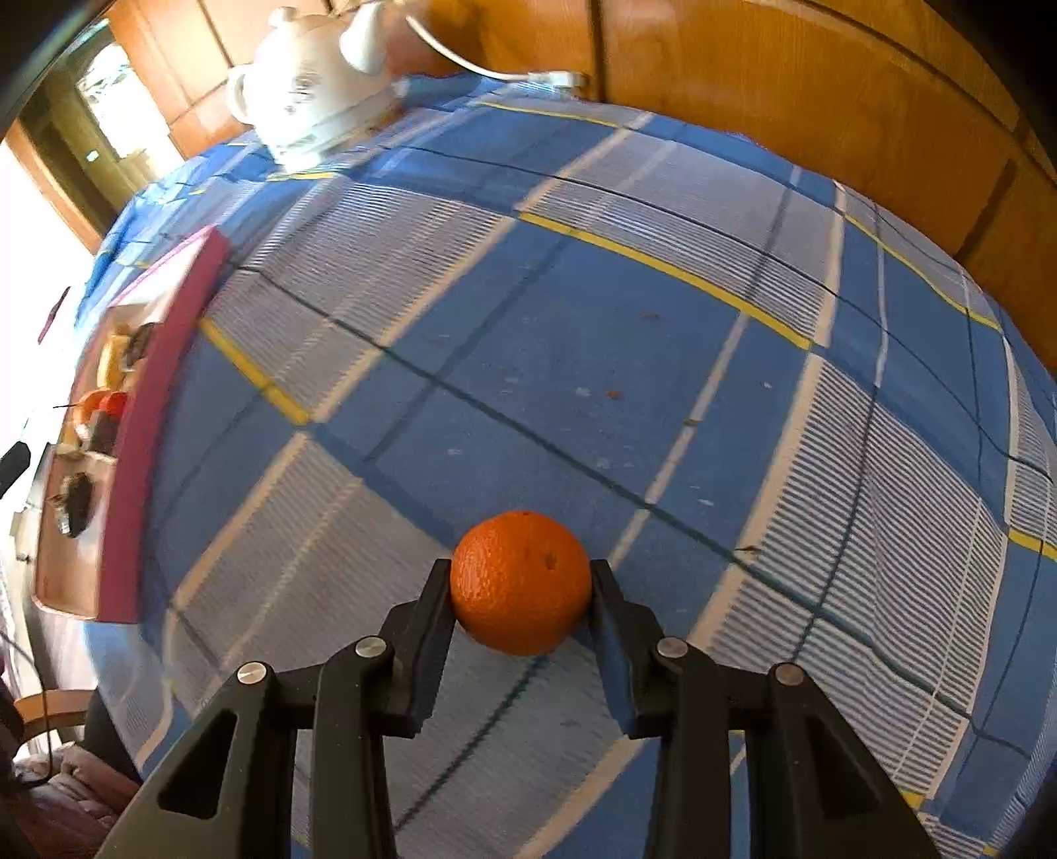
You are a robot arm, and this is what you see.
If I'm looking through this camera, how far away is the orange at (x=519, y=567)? 9.9 cm, roughly.
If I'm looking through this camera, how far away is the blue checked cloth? 16.2 cm, roughly.
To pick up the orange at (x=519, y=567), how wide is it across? Around 3.7 cm across.
